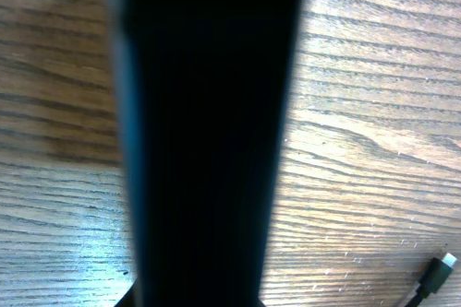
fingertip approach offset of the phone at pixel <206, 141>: 4.0 centimeters
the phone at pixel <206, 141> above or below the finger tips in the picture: above
